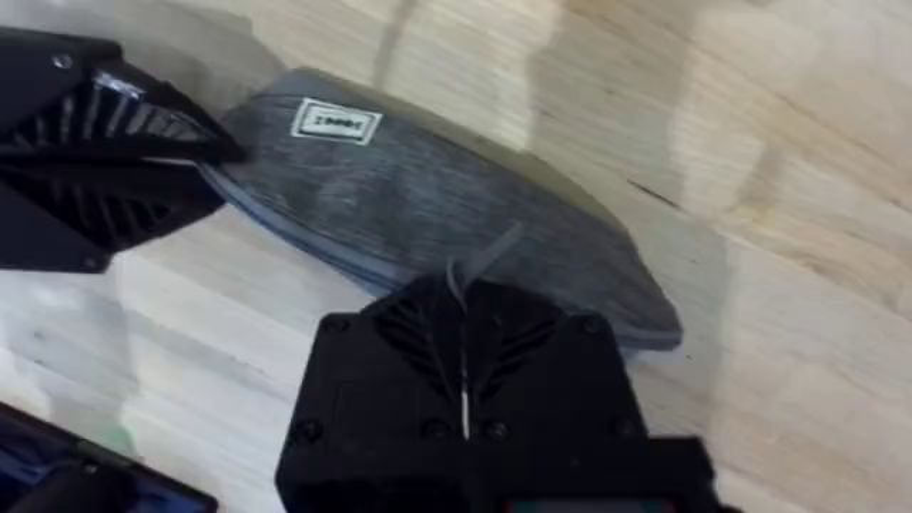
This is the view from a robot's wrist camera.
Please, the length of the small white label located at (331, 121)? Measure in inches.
1.4in
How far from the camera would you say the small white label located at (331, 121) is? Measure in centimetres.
23.4cm
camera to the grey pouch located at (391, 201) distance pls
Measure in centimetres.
22.5cm
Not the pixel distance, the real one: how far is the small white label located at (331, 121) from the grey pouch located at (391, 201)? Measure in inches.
1.8in
